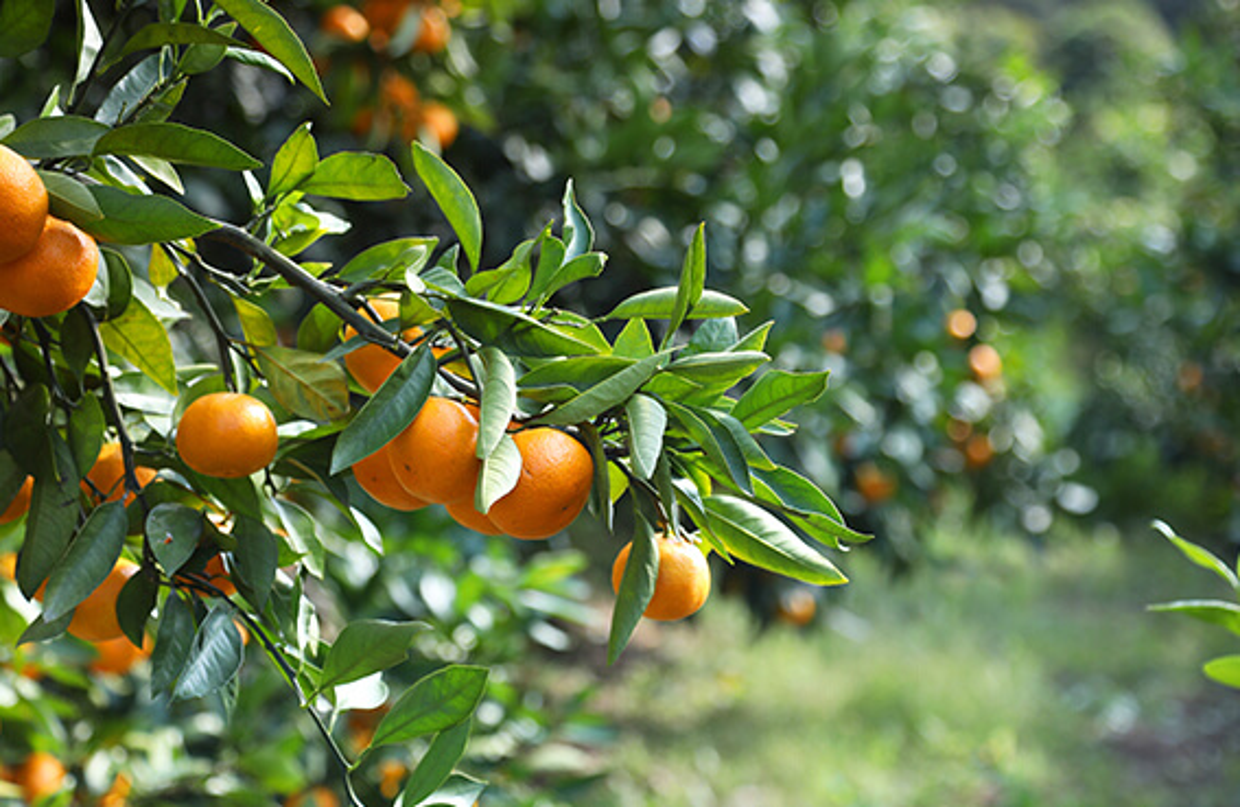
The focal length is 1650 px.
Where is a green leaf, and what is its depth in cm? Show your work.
Pixel: (176, 145)
Edges: (99, 138), (261, 162)
Span in the image = √((261 − 99)² + (162 − 138)²) = 164 px
Physical span ≈ 8.8 cm
Depth = focal length × physical span ÷ span in the image = 1650 × 8.8 ÷ 164 = 88.5 cm
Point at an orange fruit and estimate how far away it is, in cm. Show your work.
Pixel: (545, 484)
Edges: (519, 536), (569, 436)
Span in the image = √((569 − 519)² + (536 − 436)²) = 112 px
Physical span ≈ 5.9 cm
Depth = focal length × physical span ÷ span in the image = 1650 × 5.9 ÷ 112 = 86.9 cm
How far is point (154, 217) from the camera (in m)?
0.85
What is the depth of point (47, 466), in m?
0.96
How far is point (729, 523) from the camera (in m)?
0.88
